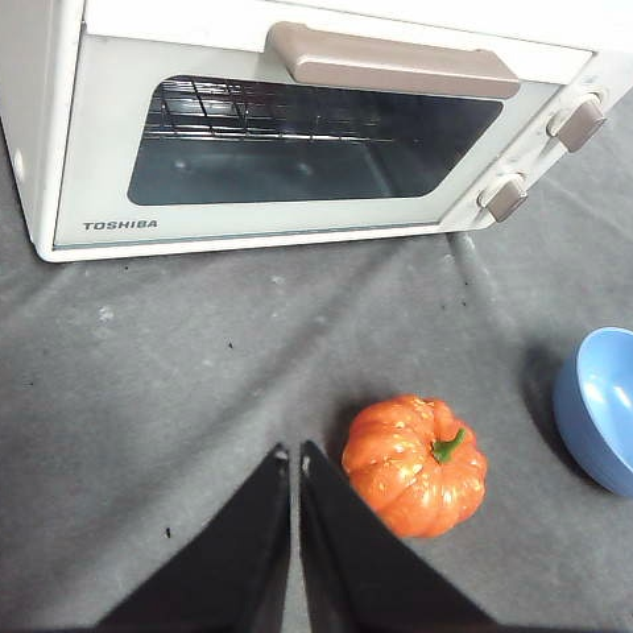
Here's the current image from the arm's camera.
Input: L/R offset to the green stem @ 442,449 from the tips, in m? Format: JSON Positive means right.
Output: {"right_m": 0.084}
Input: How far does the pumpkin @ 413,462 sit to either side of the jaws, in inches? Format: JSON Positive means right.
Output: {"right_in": 2.5}
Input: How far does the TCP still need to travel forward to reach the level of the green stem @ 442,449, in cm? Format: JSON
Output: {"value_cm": 18.0}
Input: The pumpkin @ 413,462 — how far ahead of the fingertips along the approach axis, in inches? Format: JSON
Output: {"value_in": 6.4}
